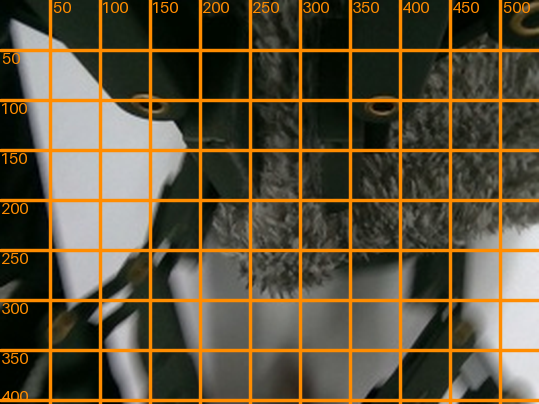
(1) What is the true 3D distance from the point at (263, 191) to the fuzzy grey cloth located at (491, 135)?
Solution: About 47 millimeters apart.
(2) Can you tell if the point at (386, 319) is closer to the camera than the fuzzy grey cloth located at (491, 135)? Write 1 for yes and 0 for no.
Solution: 0
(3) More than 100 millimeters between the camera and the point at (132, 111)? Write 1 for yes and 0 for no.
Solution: 0
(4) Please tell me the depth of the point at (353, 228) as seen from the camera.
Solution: The depth is 90 millimeters.
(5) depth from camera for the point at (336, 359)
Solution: It's roughly 187 millimeters from the lens.
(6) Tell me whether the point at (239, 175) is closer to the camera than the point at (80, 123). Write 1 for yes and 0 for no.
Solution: 1
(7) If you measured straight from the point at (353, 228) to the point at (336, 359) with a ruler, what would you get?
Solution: roughly 115 millimeters
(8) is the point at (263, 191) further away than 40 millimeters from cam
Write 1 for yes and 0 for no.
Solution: 1
